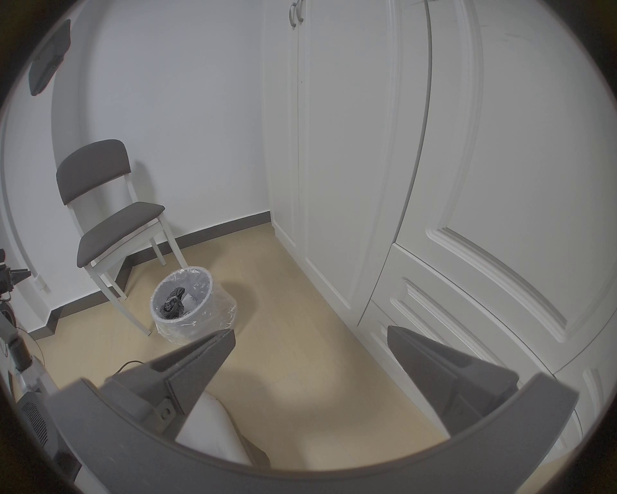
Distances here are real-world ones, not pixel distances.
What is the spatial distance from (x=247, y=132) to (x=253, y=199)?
17.66 inches

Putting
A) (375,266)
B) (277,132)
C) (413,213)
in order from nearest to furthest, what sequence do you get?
(413,213)
(375,266)
(277,132)

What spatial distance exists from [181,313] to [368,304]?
1.828 ft

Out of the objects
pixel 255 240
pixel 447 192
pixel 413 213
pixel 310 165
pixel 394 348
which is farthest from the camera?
pixel 255 240

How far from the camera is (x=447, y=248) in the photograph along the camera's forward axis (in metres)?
0.211

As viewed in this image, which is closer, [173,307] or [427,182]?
[427,182]

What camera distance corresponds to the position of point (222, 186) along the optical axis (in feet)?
3.118

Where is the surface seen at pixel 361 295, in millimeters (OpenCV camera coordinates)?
(150, 135, 449)

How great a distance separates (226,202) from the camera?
1019mm

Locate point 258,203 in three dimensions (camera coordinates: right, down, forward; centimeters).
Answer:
(-36.3, -32.2, 114.3)

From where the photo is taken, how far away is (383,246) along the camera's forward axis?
1.079 ft

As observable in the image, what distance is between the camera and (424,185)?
21.3cm

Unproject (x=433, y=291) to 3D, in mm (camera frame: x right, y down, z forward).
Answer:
(220, 76, 244)

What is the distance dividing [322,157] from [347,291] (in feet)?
1.320

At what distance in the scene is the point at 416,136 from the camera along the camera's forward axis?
0.191 m

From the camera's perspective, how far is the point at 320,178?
447mm

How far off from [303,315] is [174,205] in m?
0.993

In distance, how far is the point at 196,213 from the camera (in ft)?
3.098

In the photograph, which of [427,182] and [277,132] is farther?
[277,132]

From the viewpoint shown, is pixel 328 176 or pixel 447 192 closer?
pixel 447 192

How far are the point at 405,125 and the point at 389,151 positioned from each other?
5.3 centimetres

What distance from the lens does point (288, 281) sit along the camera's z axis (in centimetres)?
80.9

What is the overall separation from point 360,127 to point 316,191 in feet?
0.788
